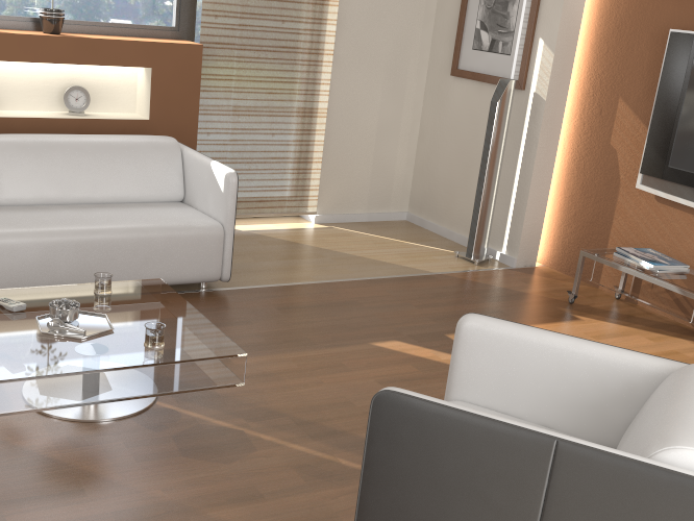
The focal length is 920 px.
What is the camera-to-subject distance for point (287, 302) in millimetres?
4895

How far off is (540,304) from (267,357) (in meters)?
1.92

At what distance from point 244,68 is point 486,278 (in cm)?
205

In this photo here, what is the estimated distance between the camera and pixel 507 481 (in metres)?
2.24

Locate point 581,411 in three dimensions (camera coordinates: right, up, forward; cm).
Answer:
(71, -46, 286)

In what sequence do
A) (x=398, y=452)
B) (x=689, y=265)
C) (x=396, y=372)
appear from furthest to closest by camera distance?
(x=689, y=265)
(x=396, y=372)
(x=398, y=452)

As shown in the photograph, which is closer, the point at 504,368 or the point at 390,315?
the point at 504,368

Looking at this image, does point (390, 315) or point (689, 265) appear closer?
point (390, 315)

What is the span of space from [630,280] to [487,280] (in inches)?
32.4

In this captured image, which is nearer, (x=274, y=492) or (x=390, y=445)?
(x=390, y=445)

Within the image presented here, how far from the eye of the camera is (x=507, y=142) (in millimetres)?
6094

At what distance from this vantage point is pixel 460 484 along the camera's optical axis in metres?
2.29

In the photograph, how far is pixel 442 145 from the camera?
6667mm

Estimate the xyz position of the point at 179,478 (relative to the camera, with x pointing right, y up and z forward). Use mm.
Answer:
(-558, -730, 3034)

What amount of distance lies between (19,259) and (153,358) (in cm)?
141

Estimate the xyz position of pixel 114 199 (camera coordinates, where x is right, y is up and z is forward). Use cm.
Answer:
(-128, 34, 503)

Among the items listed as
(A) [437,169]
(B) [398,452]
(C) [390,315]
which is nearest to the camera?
(B) [398,452]

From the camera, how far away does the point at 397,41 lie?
6565mm

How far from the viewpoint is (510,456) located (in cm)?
222

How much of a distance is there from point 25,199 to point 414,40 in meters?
3.11

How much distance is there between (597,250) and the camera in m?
5.33

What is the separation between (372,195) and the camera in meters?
6.84

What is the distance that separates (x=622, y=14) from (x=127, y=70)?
299 centimetres
